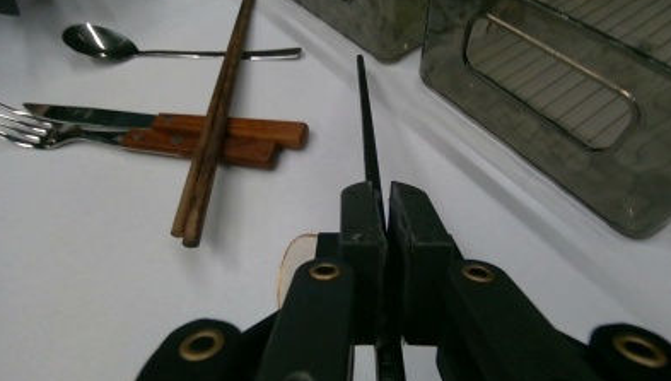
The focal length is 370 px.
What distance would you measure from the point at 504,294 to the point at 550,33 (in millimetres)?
129

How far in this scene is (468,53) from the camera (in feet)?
0.616

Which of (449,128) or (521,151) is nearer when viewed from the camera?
(521,151)

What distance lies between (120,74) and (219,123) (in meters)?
0.124

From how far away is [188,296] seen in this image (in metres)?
0.172

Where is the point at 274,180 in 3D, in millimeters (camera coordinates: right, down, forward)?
(-34, -6, 206)

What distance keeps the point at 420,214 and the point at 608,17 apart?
10.78 inches

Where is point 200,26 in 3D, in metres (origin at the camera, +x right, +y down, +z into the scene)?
(-0.110, -0.134, 0.302)

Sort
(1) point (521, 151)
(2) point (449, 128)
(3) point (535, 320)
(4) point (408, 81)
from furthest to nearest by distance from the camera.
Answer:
(4) point (408, 81)
(2) point (449, 128)
(1) point (521, 151)
(3) point (535, 320)

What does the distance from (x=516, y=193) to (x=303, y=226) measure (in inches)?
4.29

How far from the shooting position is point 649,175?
0.142 meters

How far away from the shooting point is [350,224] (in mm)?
80

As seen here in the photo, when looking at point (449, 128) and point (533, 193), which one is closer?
point (533, 193)

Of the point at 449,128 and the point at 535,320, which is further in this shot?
the point at 449,128

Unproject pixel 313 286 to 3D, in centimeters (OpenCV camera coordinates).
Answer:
(-0.4, 1.6, 6.4)

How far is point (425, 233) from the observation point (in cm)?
7.4

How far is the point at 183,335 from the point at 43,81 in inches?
12.56

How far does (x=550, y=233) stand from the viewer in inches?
6.79

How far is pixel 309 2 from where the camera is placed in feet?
0.929

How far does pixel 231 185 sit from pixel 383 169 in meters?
0.084

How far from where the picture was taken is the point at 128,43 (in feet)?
0.946

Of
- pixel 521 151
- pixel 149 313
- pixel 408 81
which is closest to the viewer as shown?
pixel 149 313

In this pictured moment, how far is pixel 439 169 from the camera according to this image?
198 mm
